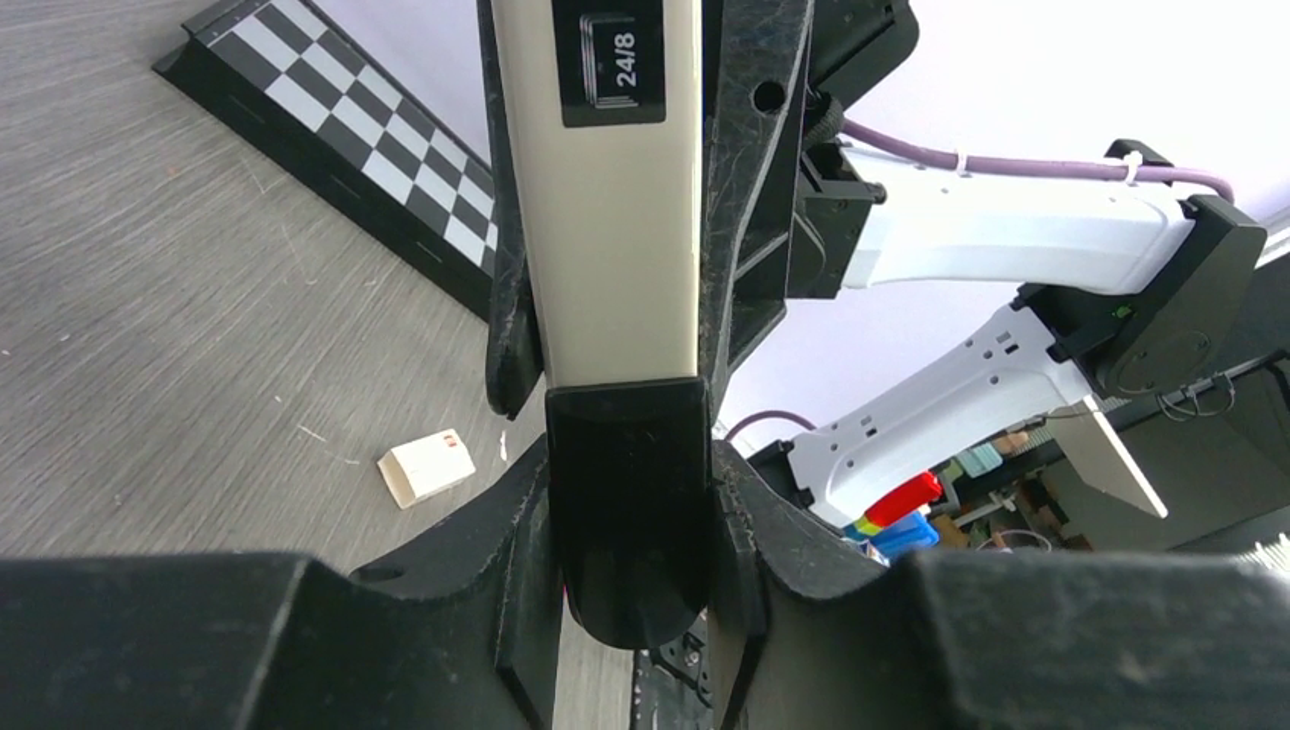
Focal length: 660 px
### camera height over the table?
28.9 centimeters

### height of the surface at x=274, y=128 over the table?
2.1 centimeters

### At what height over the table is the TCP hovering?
22.1 centimeters

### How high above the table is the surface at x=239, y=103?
1.9 centimeters

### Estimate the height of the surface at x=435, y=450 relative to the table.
1.7 centimeters

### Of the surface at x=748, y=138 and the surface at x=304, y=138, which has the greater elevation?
the surface at x=748, y=138

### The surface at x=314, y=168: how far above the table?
1.6 centimeters

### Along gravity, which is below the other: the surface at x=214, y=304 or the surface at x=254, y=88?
the surface at x=214, y=304

